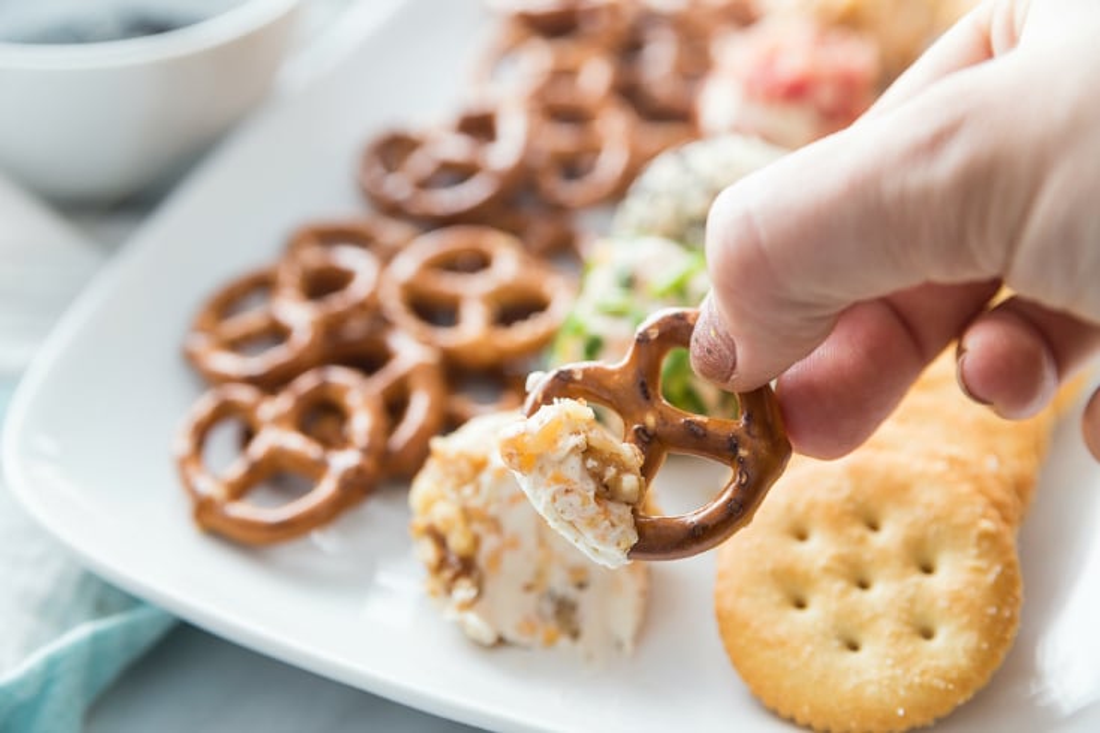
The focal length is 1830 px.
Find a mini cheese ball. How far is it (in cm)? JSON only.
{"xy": [514, 555], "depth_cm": 33.8}
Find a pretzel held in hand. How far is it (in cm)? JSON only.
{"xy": [678, 436], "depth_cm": 28.4}
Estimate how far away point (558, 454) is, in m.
0.274
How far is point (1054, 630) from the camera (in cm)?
32.5
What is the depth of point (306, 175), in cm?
46.1
